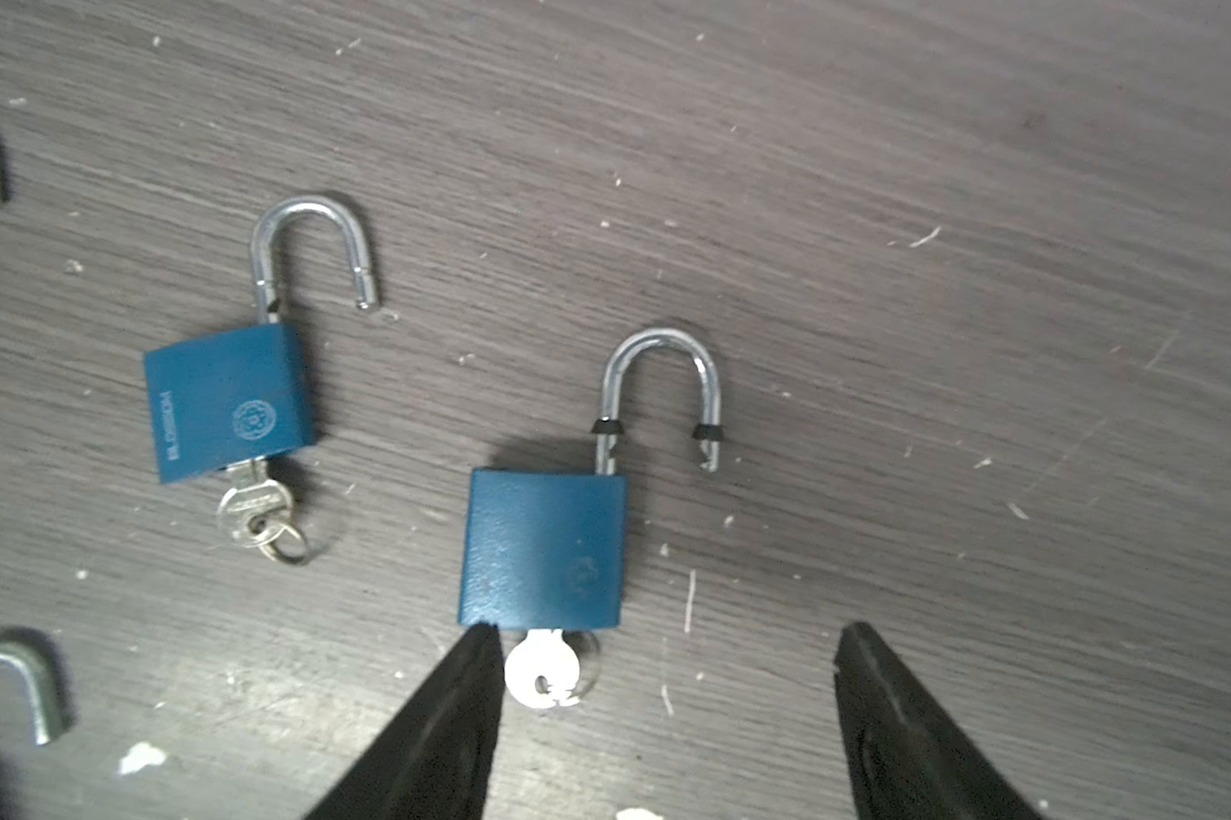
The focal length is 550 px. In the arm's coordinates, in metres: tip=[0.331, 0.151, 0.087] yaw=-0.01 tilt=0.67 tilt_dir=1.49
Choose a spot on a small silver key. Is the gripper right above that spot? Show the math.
Small silver key: pixel (542, 662)
Spot straight below the gripper: (654, 565)
Error right in the picture ≈ -0.033 m
Error up in the picture ≈ -0.024 m
Picture right, in the arm's axes = (cos(yaw), sin(yaw)) = (cos(-0.01), sin(-0.01)) = (1.000, -0.010)
Picture up, in the arm's axes = (-sin(yaw), cos(yaw)) = (0.010, 1.000)
Move = error right × picture right + error up × picture up = -0.033 × (1.000, -0.010) + (-0.024) × (0.010, 1.000) = (-0.033, -0.024) m
Target = tip + move = (0.331, 0.151) + (-0.033, -0.024) = (0.298, 0.127) m
Length of the move = √((-0.033)² + (-0.024)²) = 0.041 m
Lined up (within 0.02 m)? 0.041 ≥ 0.02, so no
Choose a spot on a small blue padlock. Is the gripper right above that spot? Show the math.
Small blue padlock: pixel (227, 383)
Spot straight below the gripper: (654, 565)
Error right in the picture ≈ -0.118 m
Error up in the picture ≈ 0.049 m
Picture right, in the arm's axes = (cos(yaw), sin(yaw)) = (cos(-0.01), sin(-0.01)) = (1.000, -0.010)
Picture up, in the arm's axes = (-sin(yaw), cos(yaw)) = (0.010, 1.000)
Move = error right × picture right + error up × picture up = -0.118 × (1.000, -0.010) + 0.049 × (0.010, 1.000) = (-0.118, 0.050) m
Target = tip + move = (0.331, 0.151) + (-0.118, 0.050) = (0.213, 0.201) m
Length of the move = √((-0.118)² + 0.050²) = 0.128 m
Lined up (within 0.02 m)? 0.128 ≥ 0.02, so no
